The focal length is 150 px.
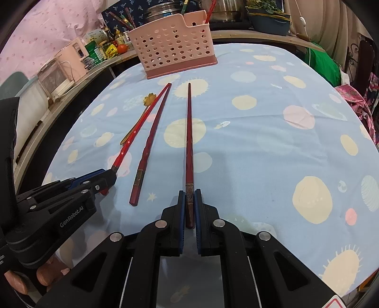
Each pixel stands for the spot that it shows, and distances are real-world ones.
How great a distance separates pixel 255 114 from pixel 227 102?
0.154ft

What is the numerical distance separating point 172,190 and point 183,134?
0.235 feet

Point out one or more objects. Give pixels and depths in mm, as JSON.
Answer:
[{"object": "dark red chopstick", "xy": [189, 132], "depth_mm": 171}]

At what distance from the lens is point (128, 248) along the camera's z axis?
5.9 centimetres

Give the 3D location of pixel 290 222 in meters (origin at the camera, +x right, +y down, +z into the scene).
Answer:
(0.081, 0.052, 0.091)

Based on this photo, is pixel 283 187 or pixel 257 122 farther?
pixel 257 122

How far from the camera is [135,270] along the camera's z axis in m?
0.042

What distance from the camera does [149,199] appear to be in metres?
0.136

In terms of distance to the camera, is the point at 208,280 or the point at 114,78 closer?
the point at 208,280

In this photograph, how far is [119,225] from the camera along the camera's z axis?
0.126 m

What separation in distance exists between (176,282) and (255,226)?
0.078 m

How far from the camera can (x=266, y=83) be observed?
20.1 cm

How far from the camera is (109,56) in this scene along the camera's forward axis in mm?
712

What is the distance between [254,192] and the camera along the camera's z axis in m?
0.115

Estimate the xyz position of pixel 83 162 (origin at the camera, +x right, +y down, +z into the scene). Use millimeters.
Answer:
(-183, 6, 201)

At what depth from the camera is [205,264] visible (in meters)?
0.091

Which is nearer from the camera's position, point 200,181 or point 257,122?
point 200,181

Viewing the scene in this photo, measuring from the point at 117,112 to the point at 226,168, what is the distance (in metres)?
0.246
